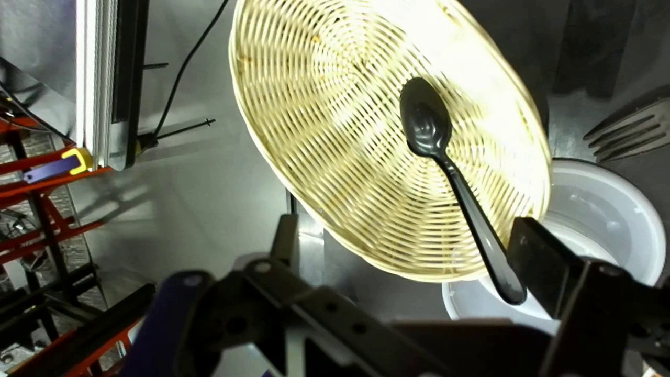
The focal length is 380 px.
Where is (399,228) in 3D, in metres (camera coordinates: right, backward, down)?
(0.048, -0.288, 0.029)

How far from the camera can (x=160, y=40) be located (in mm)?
1435

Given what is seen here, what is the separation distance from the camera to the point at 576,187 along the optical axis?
0.814ft

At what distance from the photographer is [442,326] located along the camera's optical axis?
0.306 feet

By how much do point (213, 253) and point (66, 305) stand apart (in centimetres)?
95.5

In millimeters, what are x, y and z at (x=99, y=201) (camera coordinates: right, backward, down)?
(-1232, -2004, 68)

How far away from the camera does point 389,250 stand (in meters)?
0.279

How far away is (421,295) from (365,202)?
10.6cm

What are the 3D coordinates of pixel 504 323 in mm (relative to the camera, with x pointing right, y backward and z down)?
(42, -95, 33)

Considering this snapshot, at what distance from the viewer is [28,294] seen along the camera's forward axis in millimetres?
2136

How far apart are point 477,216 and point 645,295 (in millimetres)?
123

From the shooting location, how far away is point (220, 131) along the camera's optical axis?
146.9 cm

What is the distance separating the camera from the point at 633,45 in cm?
21.4

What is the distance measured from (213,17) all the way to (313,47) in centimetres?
117.6

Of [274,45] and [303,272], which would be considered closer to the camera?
[274,45]

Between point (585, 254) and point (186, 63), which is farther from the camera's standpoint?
point (186, 63)

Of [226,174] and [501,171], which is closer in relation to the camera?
[501,171]

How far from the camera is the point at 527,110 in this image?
0.642 ft

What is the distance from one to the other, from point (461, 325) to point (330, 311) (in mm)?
33

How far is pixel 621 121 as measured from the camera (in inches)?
8.88

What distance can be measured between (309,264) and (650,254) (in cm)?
27.0

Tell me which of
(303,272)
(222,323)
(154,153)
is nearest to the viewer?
(222,323)

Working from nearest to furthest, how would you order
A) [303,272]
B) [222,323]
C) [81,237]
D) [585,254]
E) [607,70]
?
[222,323] < [607,70] < [585,254] < [303,272] < [81,237]
